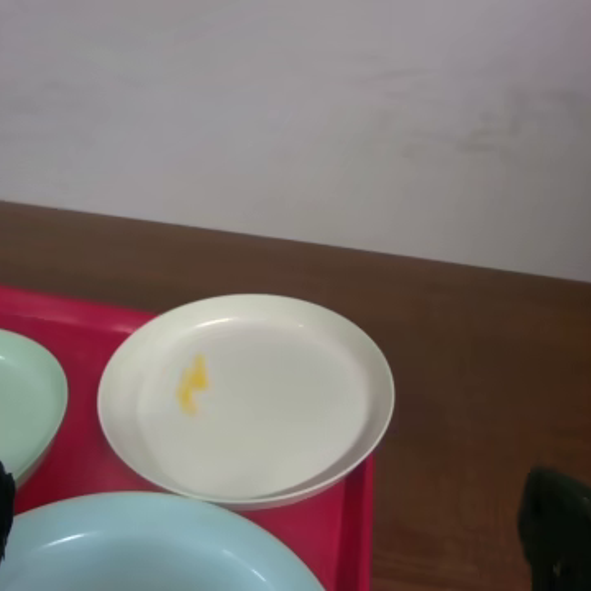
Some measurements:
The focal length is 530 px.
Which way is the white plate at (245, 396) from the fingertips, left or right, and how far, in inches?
0.5 inches to the left
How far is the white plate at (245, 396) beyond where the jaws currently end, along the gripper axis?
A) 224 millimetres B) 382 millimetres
A) 224 millimetres
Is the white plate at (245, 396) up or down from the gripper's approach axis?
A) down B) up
A) down
